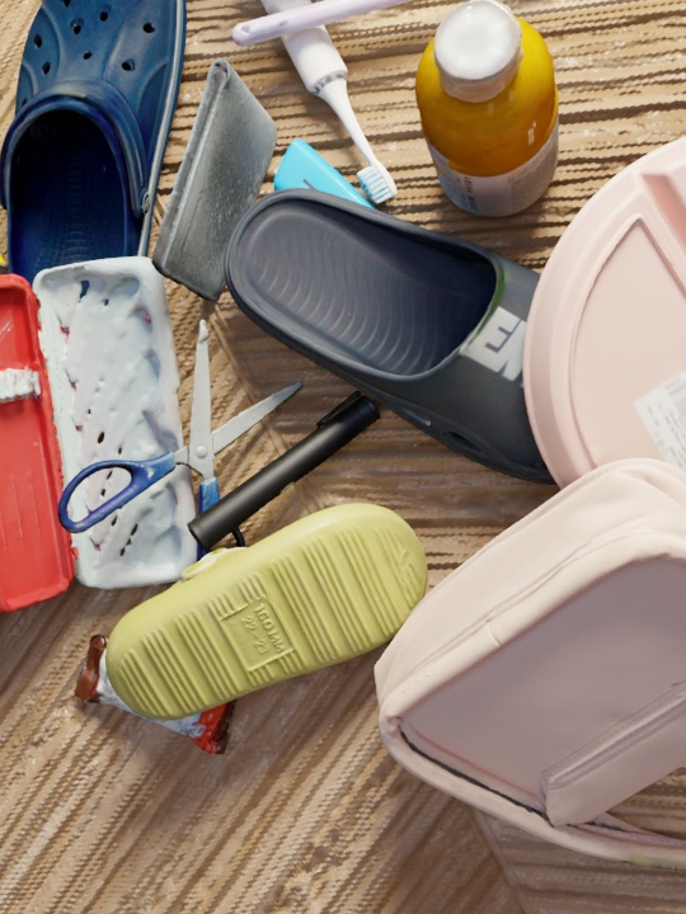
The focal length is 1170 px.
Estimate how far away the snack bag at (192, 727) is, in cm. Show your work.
Edge pixels: (83, 664), (230, 724)
True size across the line of sight ≈ 9.8 cm
Size in the image = √((230 - 83)² + (724 - 664)²) = 159 px
Distance = focal length · true size / size in the image = 1170 · 9.8 / 159 = 72.1 cm
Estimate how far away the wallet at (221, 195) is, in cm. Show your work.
Edge pixels: (247, 88), (186, 288)
True size across the line of sight ≈ 12.2 cm
Size in the image = √((247 - 186)² + (288 - 88)²) = 209 px
Distance = focal length · true size / size in the image = 1170 · 12.2 / 209 = 68.3 cm
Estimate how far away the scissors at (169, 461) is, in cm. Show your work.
Edge pixels: (208, 336), (58, 518)
True size across the line of sight ≈ 14.0 cm
Size in the image = √((208 - 58)² + (518 - 336)²) = 236 px
Distance = focal length · true size / size in the image = 1170 · 14.0 / 236 = 69.4 cm
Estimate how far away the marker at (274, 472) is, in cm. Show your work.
Edge pixels: (195, 541), (373, 401)
True size across the line of sight ≈ 13.3 cm
Size in the image = √((373 - 195)² + (541 - 401)²) = 226 px
Distance = focal length · true size / size in the image = 1170 · 13.3 / 226 = 68.9 cm
